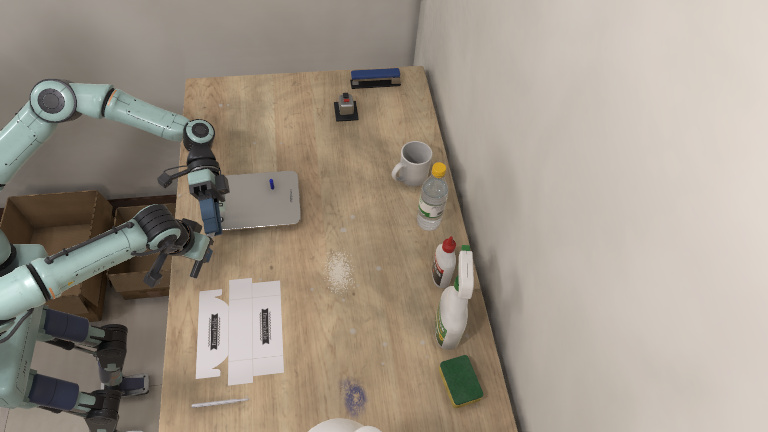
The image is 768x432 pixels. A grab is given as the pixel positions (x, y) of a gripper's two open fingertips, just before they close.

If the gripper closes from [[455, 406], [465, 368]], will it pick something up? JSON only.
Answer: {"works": false, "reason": "too_narrow"}

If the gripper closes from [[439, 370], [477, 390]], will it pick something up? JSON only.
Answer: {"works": false, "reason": "too_narrow"}

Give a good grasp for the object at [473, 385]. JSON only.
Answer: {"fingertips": [[443, 398], [483, 388]]}

